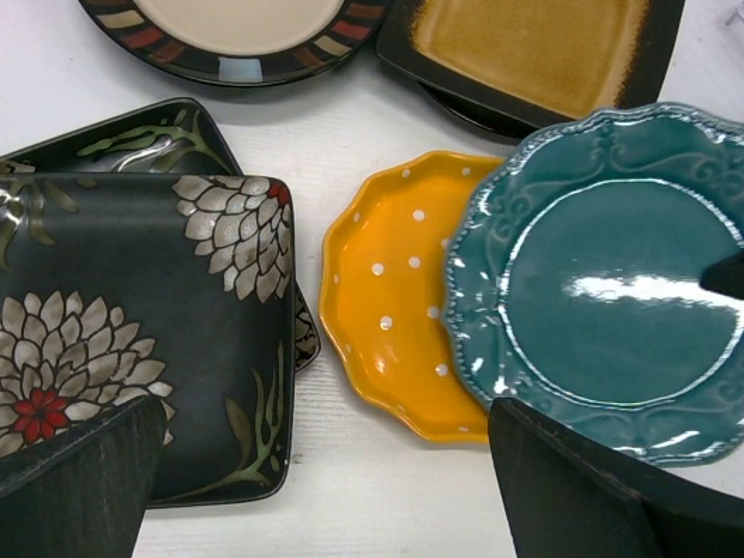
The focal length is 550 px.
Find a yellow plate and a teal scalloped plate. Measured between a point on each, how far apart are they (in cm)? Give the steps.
Yellow plate: pixel (385, 247), depth ≈ 36.0 cm
Teal scalloped plate: pixel (579, 314), depth ≈ 32.2 cm
Difference across the image ≈ 12.1 cm
Depth difference = 36.0 − 32.2 = 3.8 cm
Distance = √(difference across the image² + depth difference²) = √(12.1² + 3.8²) = 12.7 cm
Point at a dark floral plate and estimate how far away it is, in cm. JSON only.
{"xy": [93, 292], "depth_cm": 31.6}
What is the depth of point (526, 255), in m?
0.330
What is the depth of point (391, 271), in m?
0.357
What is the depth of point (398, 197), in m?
0.366
